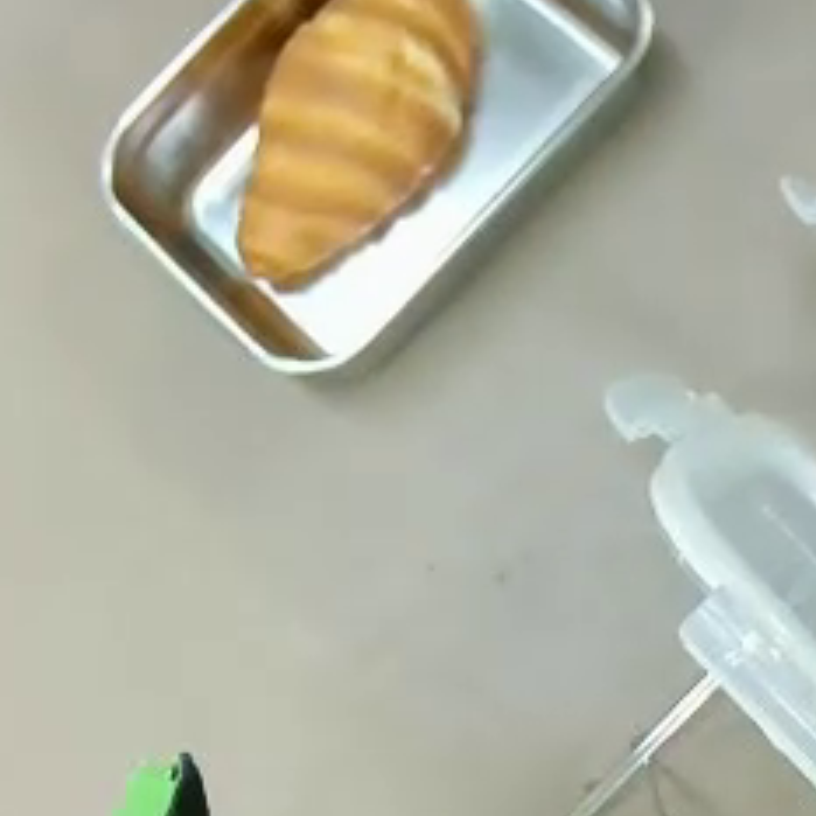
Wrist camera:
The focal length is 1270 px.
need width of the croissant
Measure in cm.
7.3 cm
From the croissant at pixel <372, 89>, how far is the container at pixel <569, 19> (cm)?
8.7 cm
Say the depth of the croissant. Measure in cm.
43.8 cm
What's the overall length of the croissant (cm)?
12.0 cm
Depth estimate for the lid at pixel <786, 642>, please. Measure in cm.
26.7 cm
